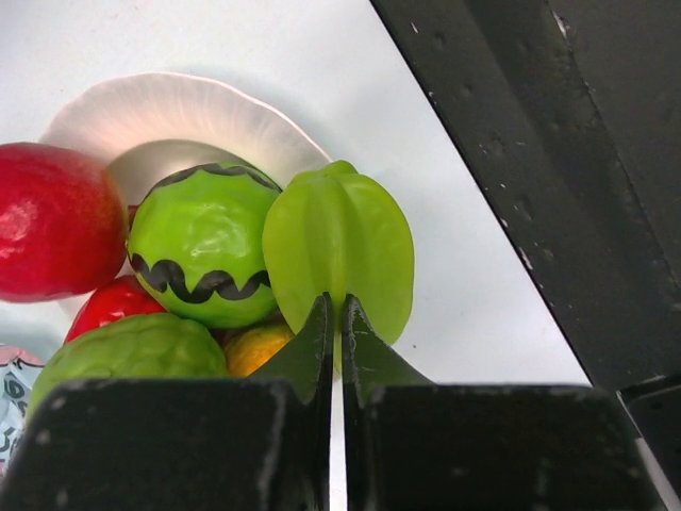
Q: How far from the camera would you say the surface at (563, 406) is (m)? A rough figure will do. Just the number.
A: 0.03
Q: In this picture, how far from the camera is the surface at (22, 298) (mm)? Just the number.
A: 187
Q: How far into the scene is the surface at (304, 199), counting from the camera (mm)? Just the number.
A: 154
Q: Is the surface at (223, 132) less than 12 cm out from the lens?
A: No.
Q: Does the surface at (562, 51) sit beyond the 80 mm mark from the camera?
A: Yes.
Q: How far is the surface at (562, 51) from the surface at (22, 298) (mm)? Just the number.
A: 268
